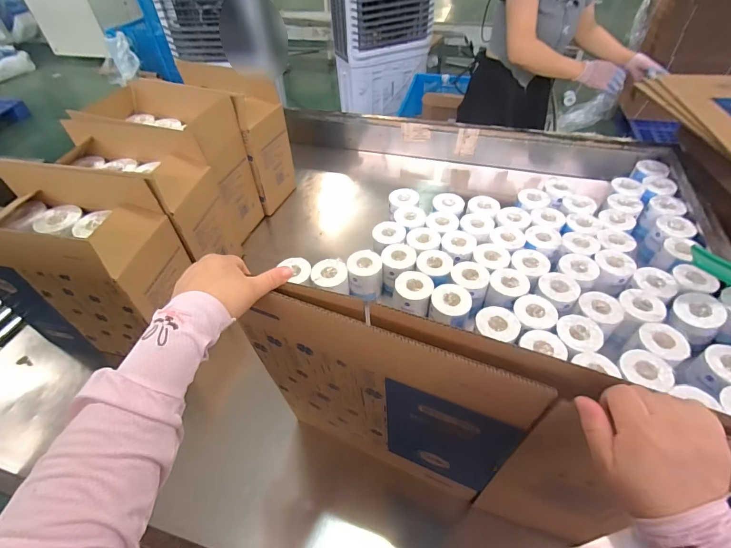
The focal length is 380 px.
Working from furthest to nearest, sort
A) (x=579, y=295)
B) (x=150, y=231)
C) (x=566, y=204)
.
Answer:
(x=566, y=204) > (x=579, y=295) > (x=150, y=231)

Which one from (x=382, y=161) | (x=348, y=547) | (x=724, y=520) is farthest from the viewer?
(x=382, y=161)

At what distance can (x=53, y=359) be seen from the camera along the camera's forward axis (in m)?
1.024

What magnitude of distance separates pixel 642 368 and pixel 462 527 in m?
0.506

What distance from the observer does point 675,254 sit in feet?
3.415

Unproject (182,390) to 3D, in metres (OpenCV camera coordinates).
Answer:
(-0.165, 0.105, 0.340)

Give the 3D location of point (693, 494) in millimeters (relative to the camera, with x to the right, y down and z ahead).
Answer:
(240, 161, 278)

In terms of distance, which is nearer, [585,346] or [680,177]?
[585,346]

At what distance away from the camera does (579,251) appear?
3.476 ft

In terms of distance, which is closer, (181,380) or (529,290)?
(181,380)

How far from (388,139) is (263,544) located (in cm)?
144.4

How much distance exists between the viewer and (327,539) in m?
0.691

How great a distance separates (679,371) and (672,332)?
10.5 cm

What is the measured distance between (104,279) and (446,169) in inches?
52.25

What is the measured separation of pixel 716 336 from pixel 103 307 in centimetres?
142.8

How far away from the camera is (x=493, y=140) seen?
1.478 metres

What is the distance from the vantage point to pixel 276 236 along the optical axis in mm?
1427

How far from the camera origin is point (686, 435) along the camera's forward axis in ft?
0.925

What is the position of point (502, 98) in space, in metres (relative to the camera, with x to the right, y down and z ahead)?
(0.541, -0.696, 1.498)

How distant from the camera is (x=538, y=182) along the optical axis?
156.6 centimetres

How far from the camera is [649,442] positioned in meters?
0.279

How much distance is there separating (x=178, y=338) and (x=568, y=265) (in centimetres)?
97.3
